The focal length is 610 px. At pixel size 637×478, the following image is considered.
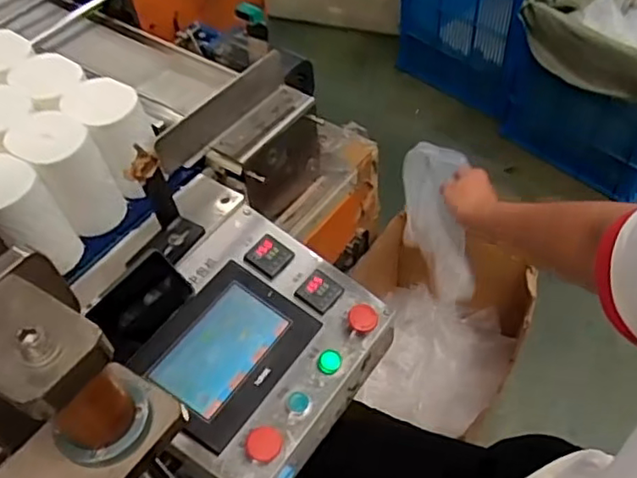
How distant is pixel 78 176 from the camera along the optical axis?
2.622 ft

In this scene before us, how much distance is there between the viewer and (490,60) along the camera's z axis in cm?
224.8

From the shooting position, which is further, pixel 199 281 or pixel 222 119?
pixel 222 119

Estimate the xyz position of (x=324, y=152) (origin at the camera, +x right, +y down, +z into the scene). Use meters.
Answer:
(0.016, -0.155, 1.161)

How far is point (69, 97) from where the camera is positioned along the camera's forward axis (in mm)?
825

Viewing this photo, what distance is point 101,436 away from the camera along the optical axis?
1.169ft

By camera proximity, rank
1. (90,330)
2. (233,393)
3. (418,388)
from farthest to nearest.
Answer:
(418,388)
(233,393)
(90,330)

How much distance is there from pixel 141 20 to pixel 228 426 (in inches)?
30.08

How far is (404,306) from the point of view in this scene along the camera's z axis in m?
1.54

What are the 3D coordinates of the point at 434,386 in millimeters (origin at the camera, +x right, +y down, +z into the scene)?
(276, 351, 1397)

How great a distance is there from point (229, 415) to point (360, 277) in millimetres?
877

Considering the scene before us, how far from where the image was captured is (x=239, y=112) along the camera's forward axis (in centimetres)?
96.1

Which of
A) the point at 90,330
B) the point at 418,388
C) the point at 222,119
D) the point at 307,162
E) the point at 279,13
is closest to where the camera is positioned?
the point at 90,330

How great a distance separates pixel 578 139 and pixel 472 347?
2.852ft

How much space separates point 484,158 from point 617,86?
1.769 feet

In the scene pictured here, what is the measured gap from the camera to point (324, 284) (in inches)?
32.50

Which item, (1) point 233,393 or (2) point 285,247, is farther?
(2) point 285,247

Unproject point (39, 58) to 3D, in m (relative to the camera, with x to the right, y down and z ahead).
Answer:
(-0.352, -0.226, 0.878)

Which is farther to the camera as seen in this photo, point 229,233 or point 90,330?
point 229,233

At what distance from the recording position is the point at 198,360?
75.0 centimetres

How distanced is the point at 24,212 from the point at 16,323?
18.25 inches

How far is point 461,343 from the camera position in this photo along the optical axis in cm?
142.8

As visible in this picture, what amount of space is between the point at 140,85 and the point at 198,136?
0.21m
